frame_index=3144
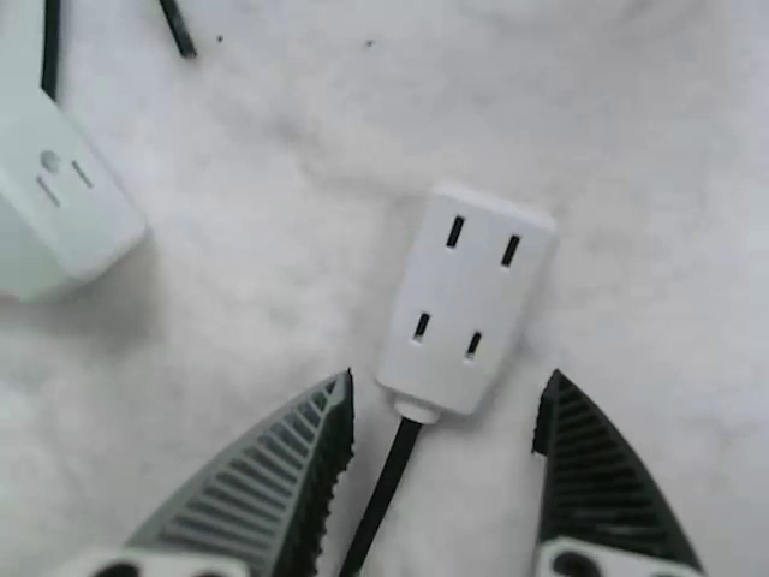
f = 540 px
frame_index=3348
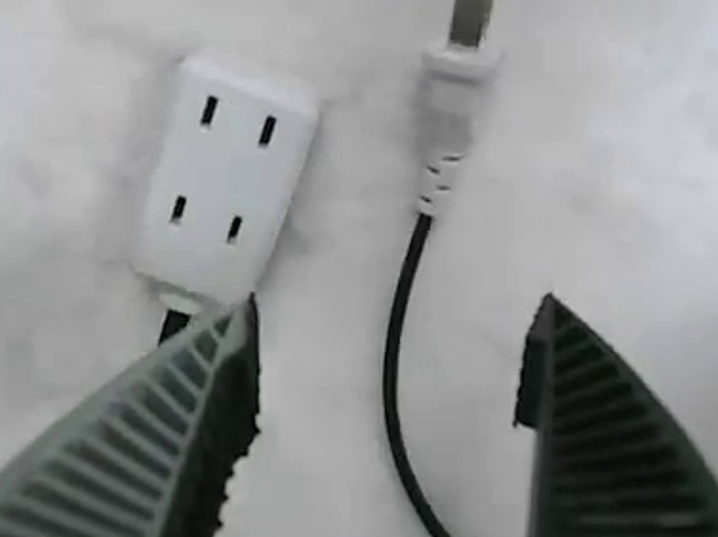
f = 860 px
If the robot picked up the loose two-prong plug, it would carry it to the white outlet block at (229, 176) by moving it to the left in the frame.
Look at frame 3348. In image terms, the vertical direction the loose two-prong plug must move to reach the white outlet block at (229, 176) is down.
